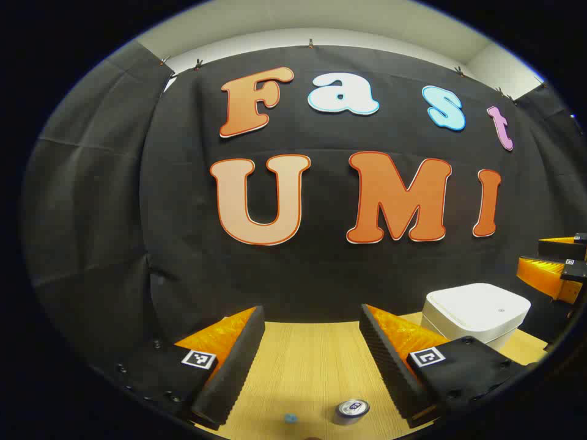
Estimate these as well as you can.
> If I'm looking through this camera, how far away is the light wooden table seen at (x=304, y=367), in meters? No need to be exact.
0.38
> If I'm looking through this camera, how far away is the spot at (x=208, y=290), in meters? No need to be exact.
0.61
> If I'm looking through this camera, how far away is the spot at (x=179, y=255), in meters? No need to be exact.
0.57
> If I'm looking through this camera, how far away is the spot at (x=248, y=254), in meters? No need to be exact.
0.61
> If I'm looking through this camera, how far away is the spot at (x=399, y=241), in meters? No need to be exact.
0.57
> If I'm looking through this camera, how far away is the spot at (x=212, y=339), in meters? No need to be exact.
0.09
